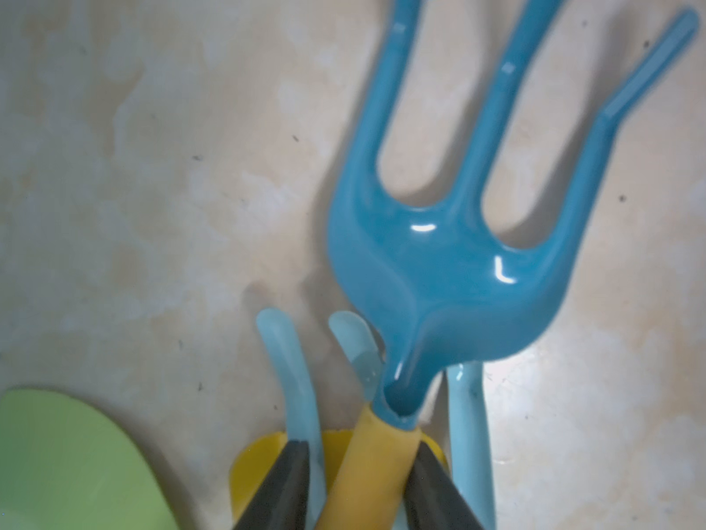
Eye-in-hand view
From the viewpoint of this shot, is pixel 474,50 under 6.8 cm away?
Nope
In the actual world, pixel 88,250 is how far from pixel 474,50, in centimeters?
12.5 cm
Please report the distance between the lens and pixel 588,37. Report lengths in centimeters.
8.6 cm
